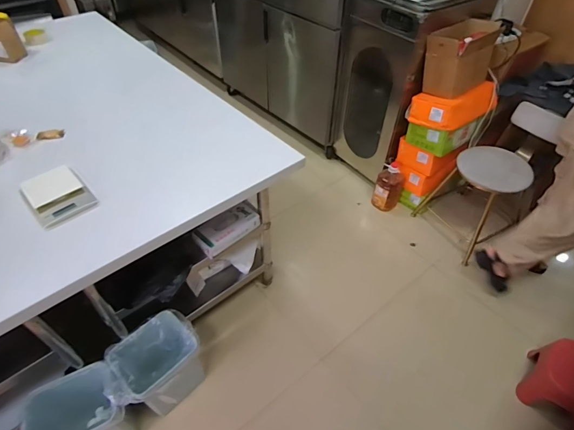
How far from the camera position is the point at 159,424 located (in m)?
1.580

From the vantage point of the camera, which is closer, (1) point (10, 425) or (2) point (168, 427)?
(1) point (10, 425)

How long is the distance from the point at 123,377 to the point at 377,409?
3.294ft

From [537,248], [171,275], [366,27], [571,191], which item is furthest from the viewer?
[366,27]

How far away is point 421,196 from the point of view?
2.162 metres

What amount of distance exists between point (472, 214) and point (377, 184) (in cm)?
66.6

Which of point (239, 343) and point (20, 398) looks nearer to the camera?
point (20, 398)

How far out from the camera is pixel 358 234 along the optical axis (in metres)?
2.613

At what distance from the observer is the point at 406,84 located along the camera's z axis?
1.870 meters

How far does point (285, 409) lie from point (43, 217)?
3.815ft

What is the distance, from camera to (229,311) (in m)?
1.818

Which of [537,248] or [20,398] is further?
[537,248]

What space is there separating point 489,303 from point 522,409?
0.520 meters

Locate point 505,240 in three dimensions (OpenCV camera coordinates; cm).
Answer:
(109.7, 12.8, 179.5)

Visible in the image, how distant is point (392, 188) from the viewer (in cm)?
215.5

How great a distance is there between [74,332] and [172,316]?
23.68 inches

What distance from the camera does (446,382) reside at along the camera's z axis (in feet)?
5.002

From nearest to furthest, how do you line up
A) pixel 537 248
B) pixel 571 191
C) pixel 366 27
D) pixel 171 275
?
pixel 171 275 < pixel 571 191 < pixel 537 248 < pixel 366 27

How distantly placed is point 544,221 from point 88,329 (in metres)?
2.174

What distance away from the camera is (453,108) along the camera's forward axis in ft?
5.713

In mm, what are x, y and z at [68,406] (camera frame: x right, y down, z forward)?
(-779, 682, 1275)

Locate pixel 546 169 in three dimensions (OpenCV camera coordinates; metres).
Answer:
(1.344, -0.237, 1.853)

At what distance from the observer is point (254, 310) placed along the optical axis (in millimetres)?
1874
